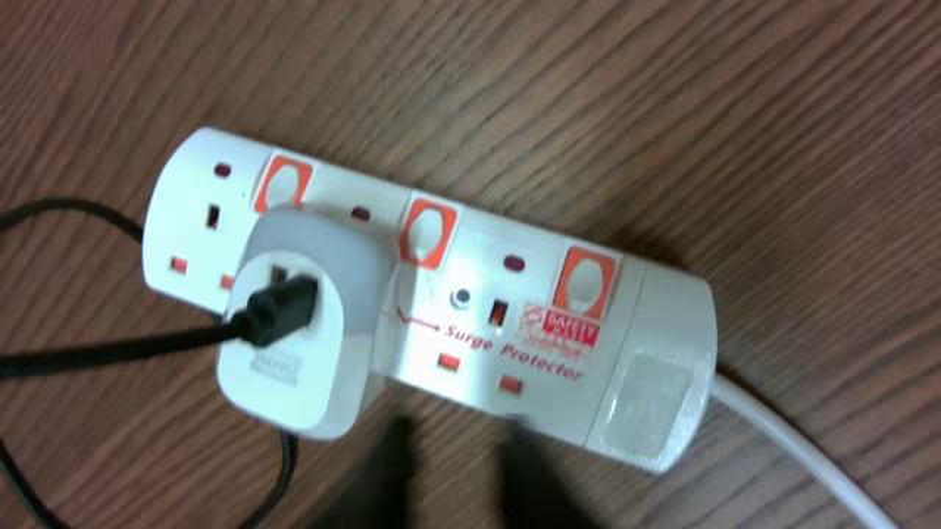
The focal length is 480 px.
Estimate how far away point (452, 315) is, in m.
0.16
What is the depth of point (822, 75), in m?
0.15
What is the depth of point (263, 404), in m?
0.14
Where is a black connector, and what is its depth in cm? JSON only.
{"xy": [275, 315], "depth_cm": 11.5}
